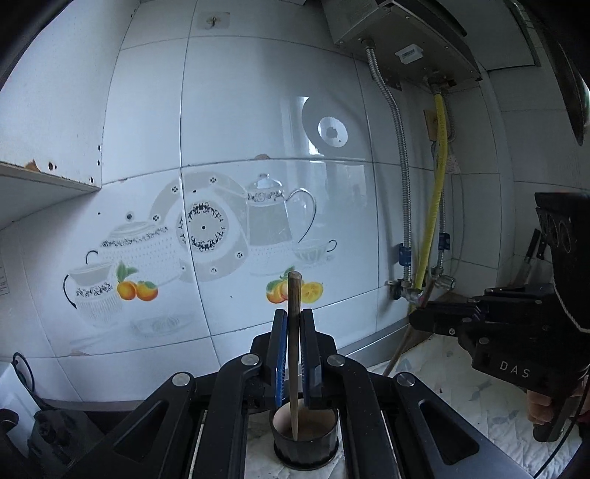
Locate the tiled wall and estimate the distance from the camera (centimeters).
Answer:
(240, 111), 28.0 centimeters

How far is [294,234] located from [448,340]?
528 millimetres

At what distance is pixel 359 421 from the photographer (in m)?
0.051

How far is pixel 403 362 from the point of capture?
45.0cm

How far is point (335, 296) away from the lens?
405 mm

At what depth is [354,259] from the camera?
0.408 metres

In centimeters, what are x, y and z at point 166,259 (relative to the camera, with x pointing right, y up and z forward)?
(-17.7, -0.5, 27.7)

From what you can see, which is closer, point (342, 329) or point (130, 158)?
point (130, 158)

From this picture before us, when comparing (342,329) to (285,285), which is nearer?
(285,285)

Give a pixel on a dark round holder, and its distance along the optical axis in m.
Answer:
[305, 440], 0.234 m

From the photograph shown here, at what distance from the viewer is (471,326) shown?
113 millimetres

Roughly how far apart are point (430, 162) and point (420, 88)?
0.232m

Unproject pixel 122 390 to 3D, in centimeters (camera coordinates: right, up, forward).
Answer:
(-31.0, -24.0, 26.2)

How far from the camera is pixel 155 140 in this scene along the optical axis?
0.783 ft

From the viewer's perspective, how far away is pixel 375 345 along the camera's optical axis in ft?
1.442

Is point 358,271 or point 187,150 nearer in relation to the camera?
point 187,150

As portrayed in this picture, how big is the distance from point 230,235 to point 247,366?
10.04 inches

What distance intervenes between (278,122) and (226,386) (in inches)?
13.69

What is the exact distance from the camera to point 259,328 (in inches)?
13.89
